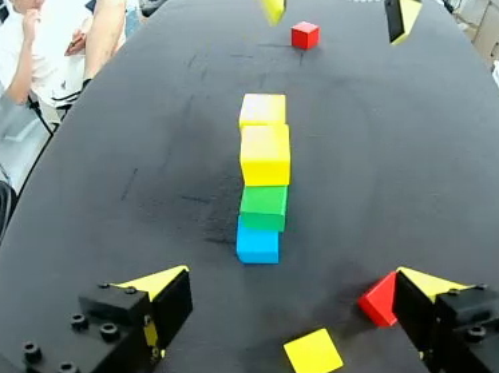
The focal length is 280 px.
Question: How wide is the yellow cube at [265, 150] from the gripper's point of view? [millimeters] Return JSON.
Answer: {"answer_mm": 31}

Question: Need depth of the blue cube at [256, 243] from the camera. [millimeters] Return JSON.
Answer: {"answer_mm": 201}

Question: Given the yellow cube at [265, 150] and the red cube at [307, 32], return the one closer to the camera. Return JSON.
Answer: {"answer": "yellow cube"}

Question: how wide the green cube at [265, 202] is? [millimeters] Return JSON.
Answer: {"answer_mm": 30}

